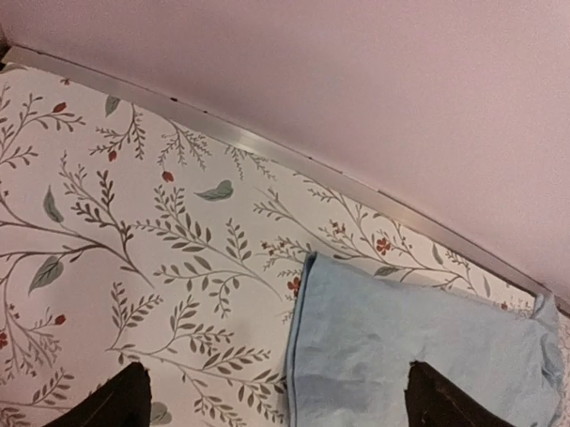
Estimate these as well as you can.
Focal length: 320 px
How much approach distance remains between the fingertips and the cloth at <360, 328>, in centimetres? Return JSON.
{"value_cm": 12.6}
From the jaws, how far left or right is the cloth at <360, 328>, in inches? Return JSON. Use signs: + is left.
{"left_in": -2.7}
